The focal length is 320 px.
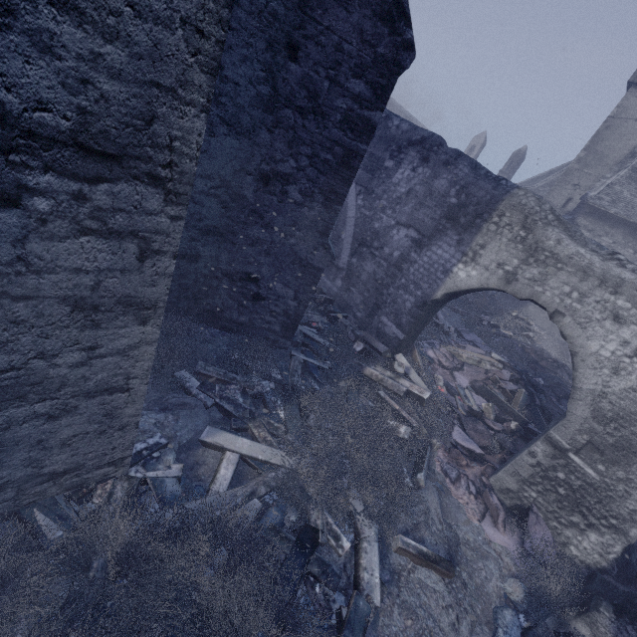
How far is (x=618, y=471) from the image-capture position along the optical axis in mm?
4391

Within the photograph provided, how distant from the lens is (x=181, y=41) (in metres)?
1.42

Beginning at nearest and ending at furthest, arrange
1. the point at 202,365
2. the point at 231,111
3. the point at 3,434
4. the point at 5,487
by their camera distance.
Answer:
the point at 3,434 → the point at 5,487 → the point at 231,111 → the point at 202,365

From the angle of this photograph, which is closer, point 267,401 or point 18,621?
point 18,621

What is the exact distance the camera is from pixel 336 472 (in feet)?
13.3

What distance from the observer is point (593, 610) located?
3816 mm

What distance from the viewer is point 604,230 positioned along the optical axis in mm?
18141

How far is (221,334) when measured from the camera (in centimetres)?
594

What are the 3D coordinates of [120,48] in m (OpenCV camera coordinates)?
(-0.82, -1.12, 1.31)

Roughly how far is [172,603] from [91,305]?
244 centimetres

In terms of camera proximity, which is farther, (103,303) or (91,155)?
(103,303)

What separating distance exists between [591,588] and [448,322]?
872 centimetres

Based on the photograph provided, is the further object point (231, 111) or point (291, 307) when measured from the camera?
point (291, 307)

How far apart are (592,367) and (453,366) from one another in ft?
14.2

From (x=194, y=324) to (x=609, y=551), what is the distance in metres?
7.02

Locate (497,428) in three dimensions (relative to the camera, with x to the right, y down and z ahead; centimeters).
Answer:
(397, 244, 708)

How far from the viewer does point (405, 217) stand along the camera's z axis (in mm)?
6785

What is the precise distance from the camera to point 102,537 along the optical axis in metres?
2.66

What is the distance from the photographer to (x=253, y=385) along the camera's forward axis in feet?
16.1

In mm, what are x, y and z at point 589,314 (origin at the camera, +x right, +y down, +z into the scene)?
(3948, -65, 4637)

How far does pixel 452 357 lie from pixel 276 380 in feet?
20.3

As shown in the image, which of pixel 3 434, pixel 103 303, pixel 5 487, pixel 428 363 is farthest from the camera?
pixel 428 363

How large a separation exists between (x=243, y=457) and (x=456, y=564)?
3095mm
